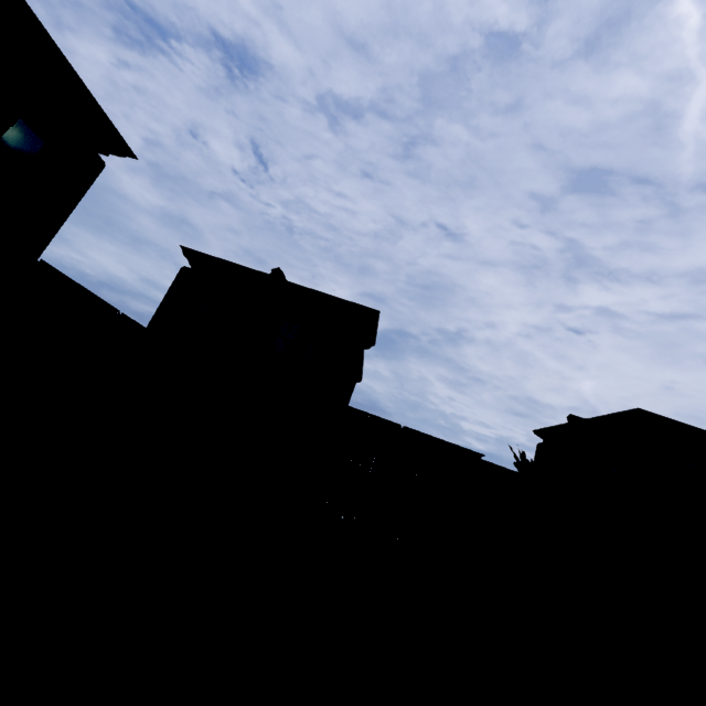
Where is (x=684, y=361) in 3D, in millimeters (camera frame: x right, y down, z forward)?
(71017, 1772, 75625)

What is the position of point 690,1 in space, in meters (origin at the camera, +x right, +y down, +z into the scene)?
(64.56, -67.31, 67.62)

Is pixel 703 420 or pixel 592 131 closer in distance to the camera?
pixel 703 420

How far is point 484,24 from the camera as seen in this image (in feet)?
255

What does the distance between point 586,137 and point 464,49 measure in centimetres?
3384

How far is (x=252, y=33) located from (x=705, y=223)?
106575 mm

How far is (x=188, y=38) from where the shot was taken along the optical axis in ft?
256

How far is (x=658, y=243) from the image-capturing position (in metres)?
77.6

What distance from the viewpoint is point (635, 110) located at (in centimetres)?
7519

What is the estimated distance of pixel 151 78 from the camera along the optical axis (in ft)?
259

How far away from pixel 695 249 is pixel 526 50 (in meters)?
56.7

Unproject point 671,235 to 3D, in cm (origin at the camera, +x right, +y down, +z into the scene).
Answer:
(6908, -2550, 7662)

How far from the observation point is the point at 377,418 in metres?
16.5

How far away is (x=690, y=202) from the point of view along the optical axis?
74.8m

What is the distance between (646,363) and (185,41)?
409ft

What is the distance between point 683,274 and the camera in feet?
250

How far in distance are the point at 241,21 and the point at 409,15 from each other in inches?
1483

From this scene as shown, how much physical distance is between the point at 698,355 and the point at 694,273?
17.6m

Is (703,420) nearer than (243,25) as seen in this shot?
Yes

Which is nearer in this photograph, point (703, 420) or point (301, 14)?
point (703, 420)

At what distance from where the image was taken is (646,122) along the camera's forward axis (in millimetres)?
75000
